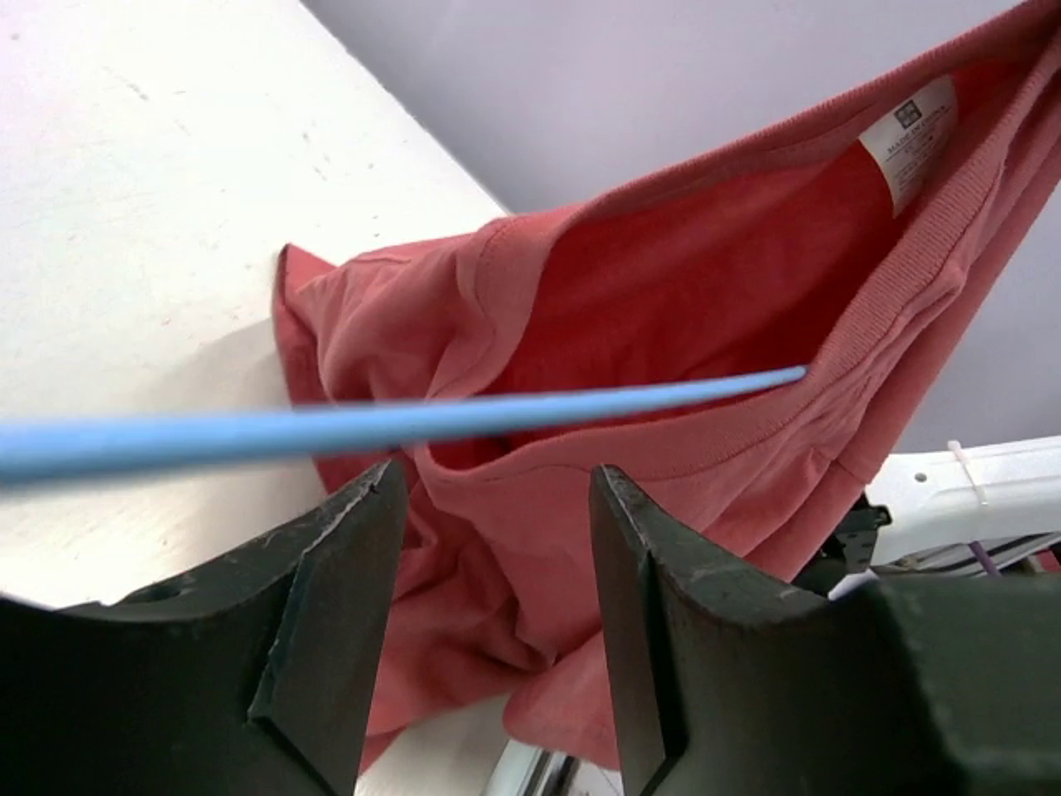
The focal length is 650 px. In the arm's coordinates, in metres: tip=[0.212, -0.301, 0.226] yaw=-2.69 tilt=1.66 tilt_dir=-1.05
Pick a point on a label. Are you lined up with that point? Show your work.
Label: pixel (907, 140)
Going straight down, the gripper lands at: (209, 737)
Error right in the picture ≈ 0.063 m
Error up in the picture ≈ 0.083 m
Picture right, in the arm's axes = (cos(yaw), sin(yaw)) = (cos(-2.69), sin(-2.69)) = (-0.900, -0.436)
Picture up, in the arm's axes = (-sin(yaw), cos(yaw)) = (0.436, -0.900)
Move = error right * picture right + error up * picture up = 0.063 * (-0.900, -0.436) + 0.083 * (0.436, -0.900) = (-0.021, -0.102) m
Target = tip + move = (0.212, -0.301) + (-0.021, -0.102) = (0.191, -0.403) m
Length of the move = sqrt((-0.021)^2 + (-0.102)^2) = 0.104 m
Lined up (within 0.02 m)? 0.104 >= 0.02, so no
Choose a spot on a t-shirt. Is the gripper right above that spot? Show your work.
T-shirt: pixel (823, 208)
Going straight down, the gripper lands at: (209, 737)
Error right in the picture ≈ 0.066 m
Error up in the picture ≈ 0.088 m
Picture right, in the arm's axes = (cos(yaw), sin(yaw)) = (cos(-2.69), sin(-2.69)) = (-0.900, -0.436)
Picture up, in the arm's axes = (-sin(yaw), cos(yaw)) = (0.436, -0.900)
Move = error right * picture right + error up * picture up = 0.066 * (-0.900, -0.436) + 0.088 * (0.436, -0.900) = (-0.021, -0.108) m
Target = tip + move = (0.212, -0.301) + (-0.021, -0.108) = (0.191, -0.409) m
Length of the move = sqrt((-0.021)^2 + (-0.108)^2) = 0.110 m
Lined up (within 0.02 m)? 0.110 >= 0.02, so no
